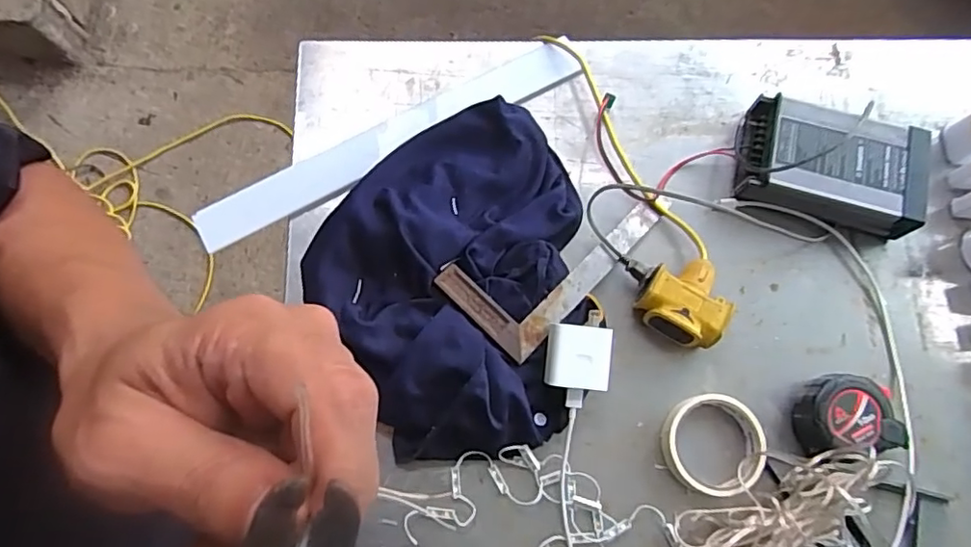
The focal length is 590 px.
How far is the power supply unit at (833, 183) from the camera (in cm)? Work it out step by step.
Edges: (735, 142), (929, 189)
Physical size ≈ 20.8 cm
Apparent size = √((929 − 735)² + (189 − 142)²) = 200 px
Depth = focal length × physical size / apparent size = 590 × 20.8 / 200 = 61.4 cm
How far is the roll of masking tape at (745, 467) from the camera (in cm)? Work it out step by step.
Edges: (660, 444), (767, 444)
Physical size ≈ 9.8 cm
Apparent size = 767 − 660 = 107 px
Depth = focal length × physical size / apparent size = 590 × 9.8 / 107 = 54.0 cm
